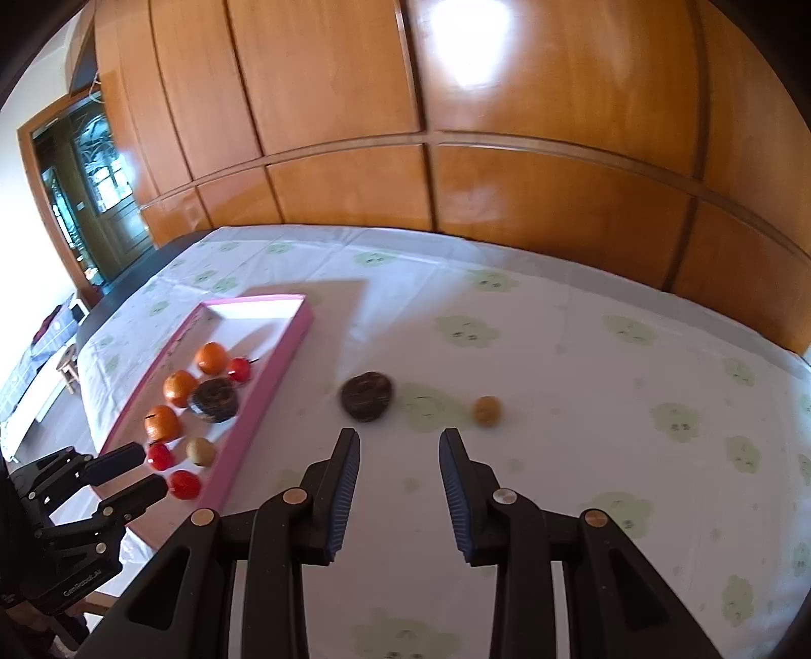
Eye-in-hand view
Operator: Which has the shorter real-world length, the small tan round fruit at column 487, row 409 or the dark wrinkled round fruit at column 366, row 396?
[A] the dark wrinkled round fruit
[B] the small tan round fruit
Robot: [B]
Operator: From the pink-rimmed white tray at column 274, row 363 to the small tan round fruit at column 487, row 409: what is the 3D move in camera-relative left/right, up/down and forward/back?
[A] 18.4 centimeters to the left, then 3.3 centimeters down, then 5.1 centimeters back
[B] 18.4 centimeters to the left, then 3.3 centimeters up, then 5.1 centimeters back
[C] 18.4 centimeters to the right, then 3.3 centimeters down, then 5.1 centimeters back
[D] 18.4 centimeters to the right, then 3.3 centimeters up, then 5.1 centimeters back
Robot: [C]
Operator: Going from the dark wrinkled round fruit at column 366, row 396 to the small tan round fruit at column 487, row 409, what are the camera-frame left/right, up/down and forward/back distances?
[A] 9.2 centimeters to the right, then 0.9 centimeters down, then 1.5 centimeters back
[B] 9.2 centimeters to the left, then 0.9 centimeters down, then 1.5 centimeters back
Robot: [A]
